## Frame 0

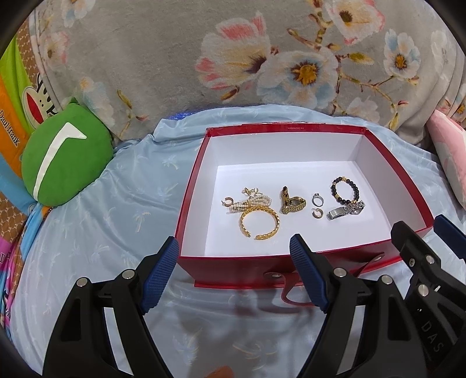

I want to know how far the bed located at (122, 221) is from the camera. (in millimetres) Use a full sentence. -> The bed located at (122, 221) sits 298 mm from the camera.
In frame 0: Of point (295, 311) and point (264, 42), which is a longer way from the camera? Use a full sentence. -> Between point (295, 311) and point (264, 42), the one lying at greater depth is point (264, 42).
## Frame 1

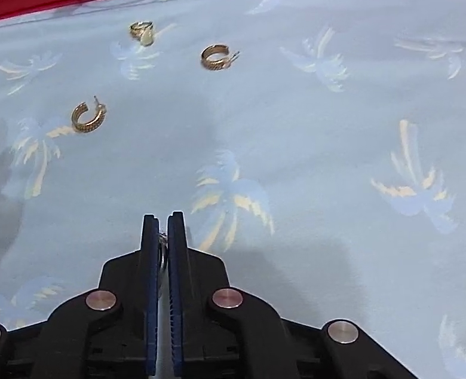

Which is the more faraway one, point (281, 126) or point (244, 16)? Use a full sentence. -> Of the pair point (281, 126) and point (244, 16), the one farther out is point (244, 16).
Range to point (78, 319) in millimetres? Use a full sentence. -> The distance from the camera to point (78, 319) is 73 mm.
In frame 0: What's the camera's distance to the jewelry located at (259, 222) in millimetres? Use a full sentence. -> The distance from the camera to the jewelry located at (259, 222) is 267 mm.
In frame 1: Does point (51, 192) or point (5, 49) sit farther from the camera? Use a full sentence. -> Of point (51, 192) and point (5, 49), the one with the larger depth is point (5, 49).
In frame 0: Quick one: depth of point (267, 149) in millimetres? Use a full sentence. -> Point (267, 149) appears at a camera distance of 341 mm.
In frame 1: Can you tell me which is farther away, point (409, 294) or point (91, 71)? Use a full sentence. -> Of point (409, 294) and point (91, 71), the one with the larger depth is point (91, 71).
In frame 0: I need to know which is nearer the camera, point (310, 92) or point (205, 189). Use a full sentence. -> Weighing point (310, 92) against point (205, 189) for camera distance, the nearer is point (205, 189).
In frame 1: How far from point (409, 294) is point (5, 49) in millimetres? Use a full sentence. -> The distance of point (5, 49) from point (409, 294) is about 292 mm.
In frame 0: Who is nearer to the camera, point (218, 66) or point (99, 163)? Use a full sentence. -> Between point (218, 66) and point (99, 163), the one closer to the camera is point (218, 66).
